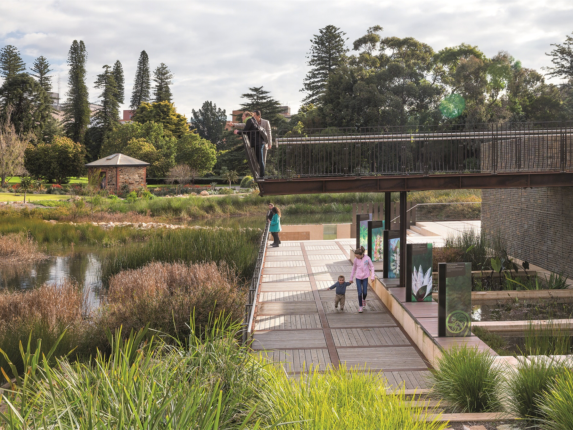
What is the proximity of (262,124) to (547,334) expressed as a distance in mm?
6896

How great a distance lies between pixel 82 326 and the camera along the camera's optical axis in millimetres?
9497

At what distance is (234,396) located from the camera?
4.31m

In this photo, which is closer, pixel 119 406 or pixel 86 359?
pixel 119 406

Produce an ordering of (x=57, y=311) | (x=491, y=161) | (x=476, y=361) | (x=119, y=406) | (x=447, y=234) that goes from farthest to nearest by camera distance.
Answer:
(x=447, y=234)
(x=491, y=161)
(x=57, y=311)
(x=476, y=361)
(x=119, y=406)

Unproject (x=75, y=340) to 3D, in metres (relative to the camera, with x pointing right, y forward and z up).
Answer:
(-3.71, 8.86, -2.21)

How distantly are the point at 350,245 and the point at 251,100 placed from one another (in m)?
44.6

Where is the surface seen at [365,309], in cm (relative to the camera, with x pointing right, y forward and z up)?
(168, 1060, -200)

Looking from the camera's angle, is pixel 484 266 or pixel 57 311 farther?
pixel 484 266

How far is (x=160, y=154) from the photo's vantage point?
52720mm

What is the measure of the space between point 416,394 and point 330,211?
3096 centimetres

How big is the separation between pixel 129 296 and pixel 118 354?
20.8ft

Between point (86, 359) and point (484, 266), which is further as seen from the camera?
point (484, 266)

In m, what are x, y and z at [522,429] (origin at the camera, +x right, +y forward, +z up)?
(2.30, 4.87, -2.09)

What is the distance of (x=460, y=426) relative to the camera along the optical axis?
4976mm

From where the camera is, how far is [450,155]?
12260 mm

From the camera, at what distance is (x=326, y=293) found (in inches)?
470

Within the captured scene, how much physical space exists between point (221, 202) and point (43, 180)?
2646cm

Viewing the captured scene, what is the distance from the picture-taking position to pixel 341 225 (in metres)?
25.3

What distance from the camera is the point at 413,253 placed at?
9.53 m

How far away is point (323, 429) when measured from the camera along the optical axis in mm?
3691

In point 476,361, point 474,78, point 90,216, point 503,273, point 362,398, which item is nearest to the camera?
point 362,398

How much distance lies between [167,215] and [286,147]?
23.2 meters
